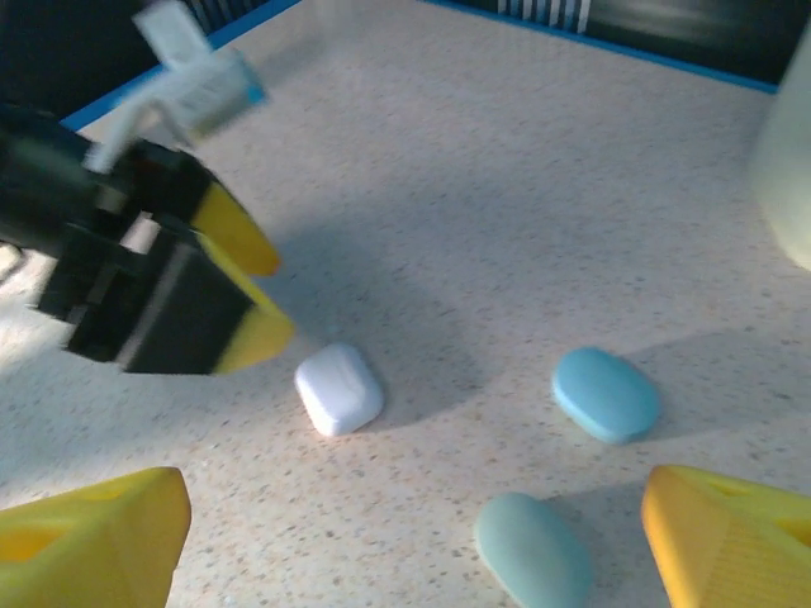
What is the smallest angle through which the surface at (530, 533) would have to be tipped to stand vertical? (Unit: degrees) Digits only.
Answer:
88
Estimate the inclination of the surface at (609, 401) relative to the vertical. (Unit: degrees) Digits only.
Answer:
86
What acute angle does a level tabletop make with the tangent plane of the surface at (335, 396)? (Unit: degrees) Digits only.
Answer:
5
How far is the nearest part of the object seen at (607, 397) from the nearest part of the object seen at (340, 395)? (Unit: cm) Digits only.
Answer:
10.1
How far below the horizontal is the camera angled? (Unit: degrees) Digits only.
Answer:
53
